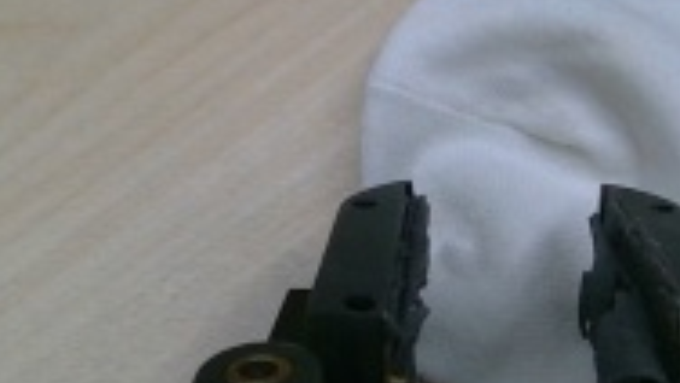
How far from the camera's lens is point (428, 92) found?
0.11 metres

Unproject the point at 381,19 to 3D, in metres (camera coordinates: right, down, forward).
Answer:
(0.008, -0.030, 0.137)

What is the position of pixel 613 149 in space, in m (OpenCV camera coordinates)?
(0.037, -0.006, 0.103)

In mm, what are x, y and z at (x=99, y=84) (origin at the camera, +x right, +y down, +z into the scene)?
(-38, -17, 134)

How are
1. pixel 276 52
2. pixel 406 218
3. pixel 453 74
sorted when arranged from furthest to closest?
pixel 276 52, pixel 453 74, pixel 406 218

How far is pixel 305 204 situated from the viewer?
12.2cm

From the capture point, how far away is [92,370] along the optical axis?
0.11m

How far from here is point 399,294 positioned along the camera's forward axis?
3.12 inches

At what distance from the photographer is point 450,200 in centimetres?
10.2

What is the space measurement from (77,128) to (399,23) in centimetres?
5.4

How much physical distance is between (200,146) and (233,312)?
28mm

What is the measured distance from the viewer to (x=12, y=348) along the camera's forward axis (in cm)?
11.5

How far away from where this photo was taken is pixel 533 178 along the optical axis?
101mm

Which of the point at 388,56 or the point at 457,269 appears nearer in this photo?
the point at 457,269

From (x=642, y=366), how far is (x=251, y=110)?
7.8cm

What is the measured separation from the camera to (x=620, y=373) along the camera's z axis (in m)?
0.07

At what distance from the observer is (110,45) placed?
138 millimetres

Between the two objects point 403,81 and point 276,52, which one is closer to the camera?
point 403,81

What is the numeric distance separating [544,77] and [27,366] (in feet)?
0.27

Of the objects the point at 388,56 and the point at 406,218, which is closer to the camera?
the point at 406,218

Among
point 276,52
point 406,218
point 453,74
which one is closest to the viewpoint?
point 406,218

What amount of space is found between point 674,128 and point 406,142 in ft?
0.12
